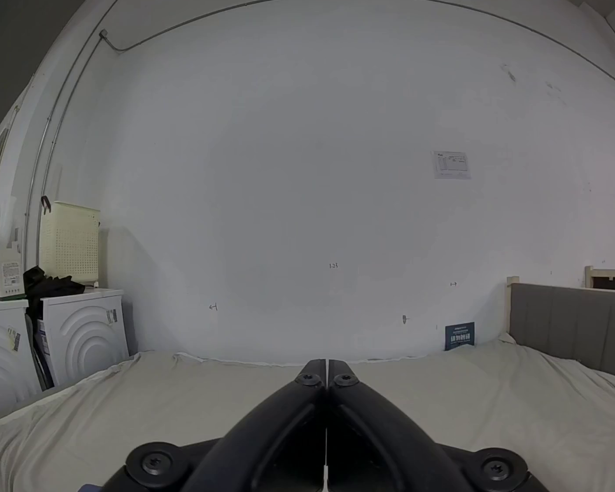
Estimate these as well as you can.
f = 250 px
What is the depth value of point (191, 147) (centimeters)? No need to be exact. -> About 135 cm
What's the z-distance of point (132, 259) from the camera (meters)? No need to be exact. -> About 1.36 m
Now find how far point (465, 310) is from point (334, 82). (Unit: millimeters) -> About 1484 mm
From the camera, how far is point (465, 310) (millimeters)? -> About 1098 mm
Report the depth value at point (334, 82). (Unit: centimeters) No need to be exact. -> About 127 cm
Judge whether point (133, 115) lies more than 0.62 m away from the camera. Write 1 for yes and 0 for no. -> 1
